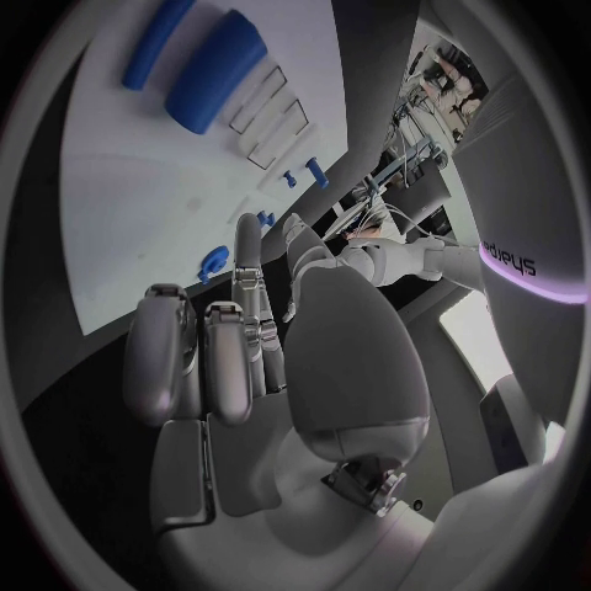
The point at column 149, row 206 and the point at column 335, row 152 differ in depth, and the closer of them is the point at column 149, row 206.
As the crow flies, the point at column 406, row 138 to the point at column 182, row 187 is 217.4 centimeters.
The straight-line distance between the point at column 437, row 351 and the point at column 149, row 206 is 270.1 centimeters.
